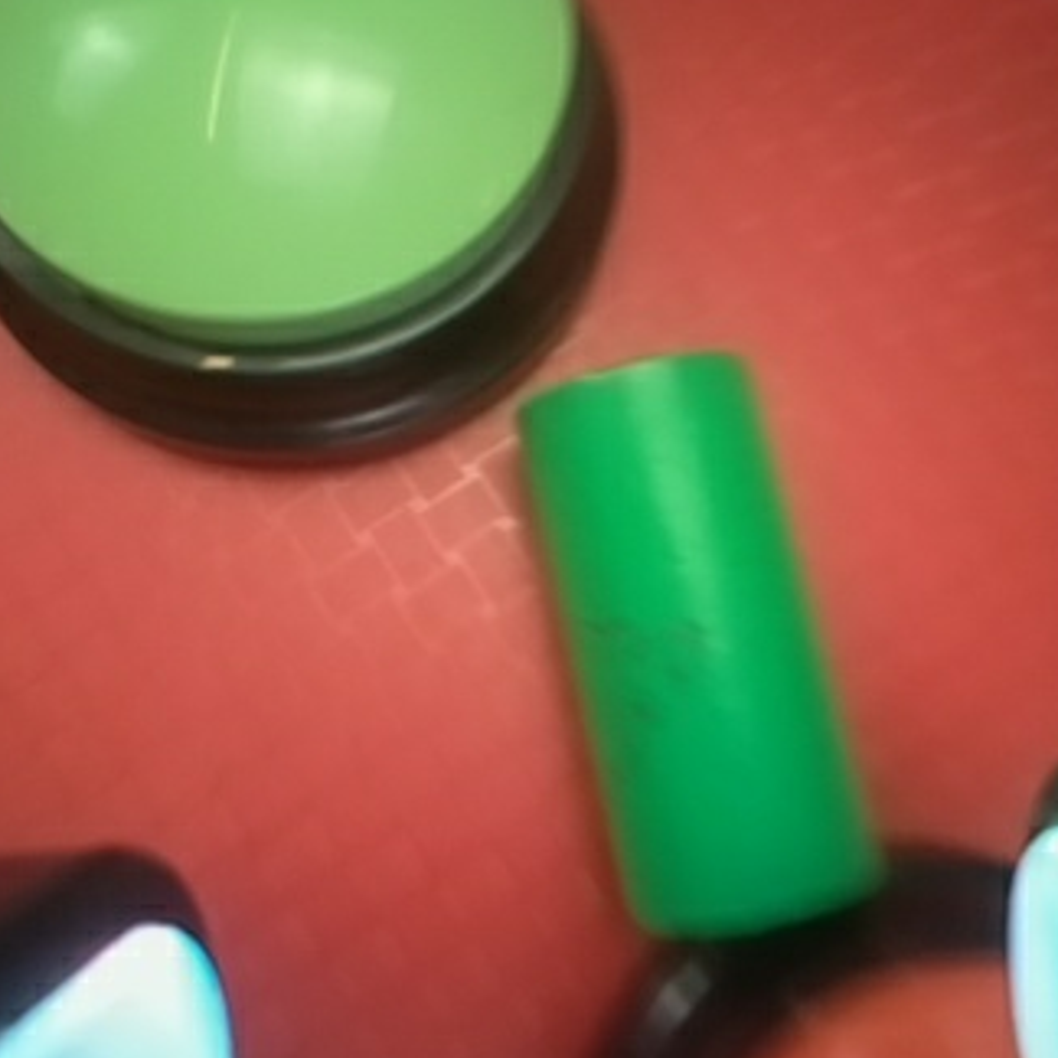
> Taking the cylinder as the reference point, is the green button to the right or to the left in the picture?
left
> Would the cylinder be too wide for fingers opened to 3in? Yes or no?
no
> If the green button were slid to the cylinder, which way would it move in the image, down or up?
down
